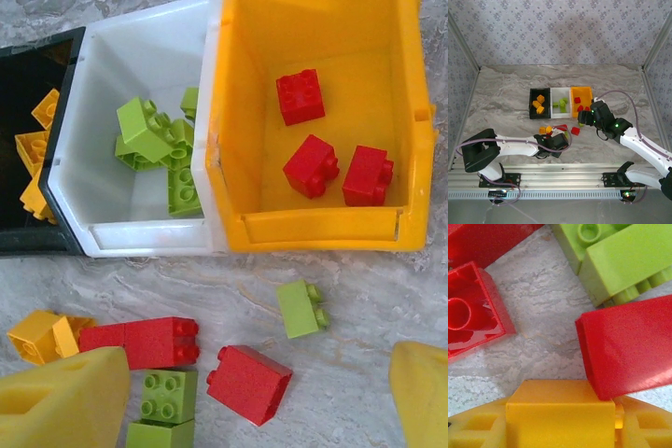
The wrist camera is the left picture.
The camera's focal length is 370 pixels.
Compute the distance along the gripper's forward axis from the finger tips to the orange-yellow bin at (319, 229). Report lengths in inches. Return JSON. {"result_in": 5.1}
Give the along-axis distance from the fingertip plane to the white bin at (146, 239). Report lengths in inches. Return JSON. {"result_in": 6.4}
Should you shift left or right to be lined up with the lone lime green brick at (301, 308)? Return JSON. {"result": "right"}
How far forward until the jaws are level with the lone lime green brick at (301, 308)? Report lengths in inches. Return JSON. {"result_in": 4.2}
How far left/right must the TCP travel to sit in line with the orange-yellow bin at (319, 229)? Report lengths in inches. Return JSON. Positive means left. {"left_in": -1.5}
